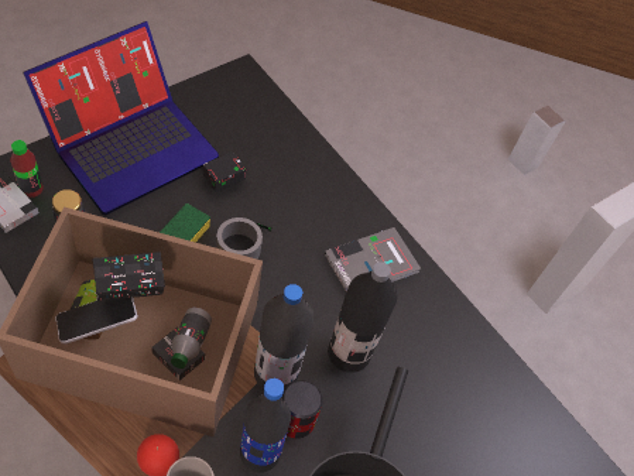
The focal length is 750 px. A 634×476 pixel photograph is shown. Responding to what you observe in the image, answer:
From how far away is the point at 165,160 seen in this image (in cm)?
173.5

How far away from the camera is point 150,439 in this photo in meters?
1.29

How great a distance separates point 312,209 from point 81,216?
0.54m

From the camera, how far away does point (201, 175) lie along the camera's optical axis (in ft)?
5.70

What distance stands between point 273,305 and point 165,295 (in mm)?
366

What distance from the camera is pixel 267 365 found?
136.3cm

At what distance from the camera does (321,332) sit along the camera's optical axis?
154.3 centimetres

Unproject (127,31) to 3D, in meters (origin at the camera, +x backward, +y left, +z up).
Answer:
(-1.729, 0.431, 0.467)

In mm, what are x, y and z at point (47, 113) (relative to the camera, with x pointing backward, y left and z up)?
(-1667, 602, 278)

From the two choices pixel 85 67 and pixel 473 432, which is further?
pixel 85 67

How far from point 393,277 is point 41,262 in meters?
0.72

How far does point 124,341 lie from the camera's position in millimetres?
1465

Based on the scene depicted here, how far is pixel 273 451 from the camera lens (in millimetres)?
1271

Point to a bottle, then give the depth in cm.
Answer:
(189,336), 140.1 cm

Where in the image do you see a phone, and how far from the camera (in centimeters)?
[93,318], 137.8 centimeters

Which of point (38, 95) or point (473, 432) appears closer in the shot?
point (473, 432)

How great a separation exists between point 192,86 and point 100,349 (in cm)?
75.3

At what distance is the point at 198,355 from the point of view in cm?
144.0
